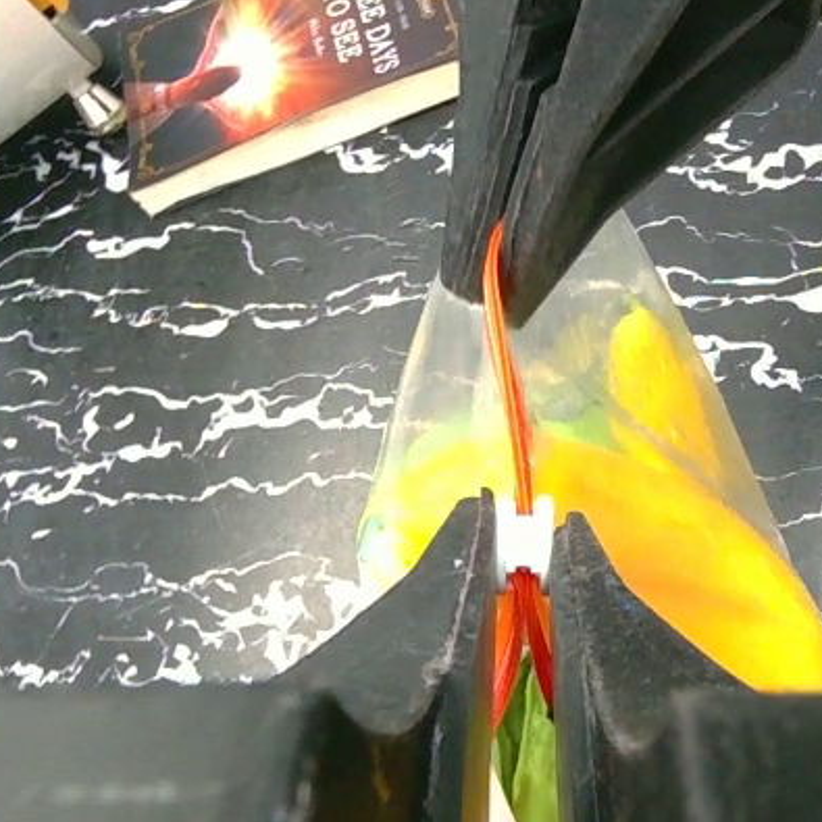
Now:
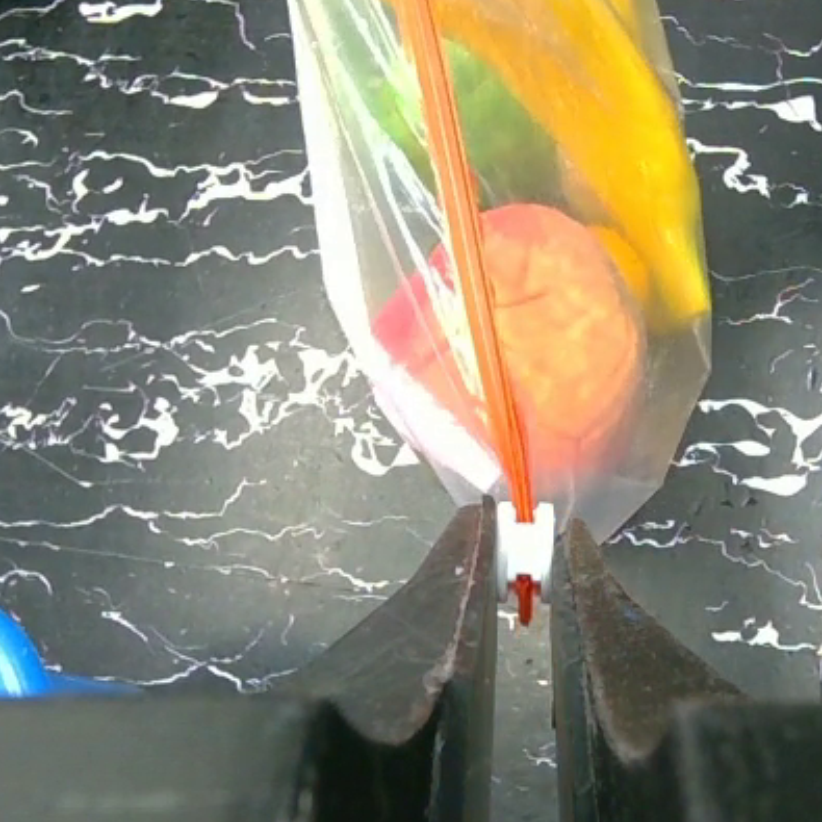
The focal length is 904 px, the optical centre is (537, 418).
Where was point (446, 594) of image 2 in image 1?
on the gripper
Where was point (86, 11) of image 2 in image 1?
[94, 248]
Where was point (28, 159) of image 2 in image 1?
[37, 398]
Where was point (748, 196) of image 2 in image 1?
[779, 391]
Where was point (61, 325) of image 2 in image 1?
[73, 572]
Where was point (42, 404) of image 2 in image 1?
[54, 659]
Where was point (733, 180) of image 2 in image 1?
[762, 375]
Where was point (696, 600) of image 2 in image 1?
out of view
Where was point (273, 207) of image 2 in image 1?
[290, 433]
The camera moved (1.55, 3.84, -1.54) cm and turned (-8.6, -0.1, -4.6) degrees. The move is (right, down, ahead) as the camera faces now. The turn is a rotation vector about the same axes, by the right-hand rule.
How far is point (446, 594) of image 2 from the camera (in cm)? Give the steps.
In image 1: it moves with the camera, so can't triangulate
Depth by eye: about 10.3 cm
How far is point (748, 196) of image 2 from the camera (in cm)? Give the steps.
In image 1: (779, 391)
Lens distortion: small
Without the rotation = (779, 391) rotated by (8.6, 0.1, 4.6) degrees = (791, 274)
Disparity in y = 274 - 196 = 78 px
Pixels from centre = 274 - 418 = -144 px
Depth = (focal length * move down - pixels from centre * move ahead) / disparity = (904 * 3.84 - (-144) * (-1.54)) / 78 = (3471.36 - 221.76) / 78 = 3249.6 / 78 = 41.7 cm
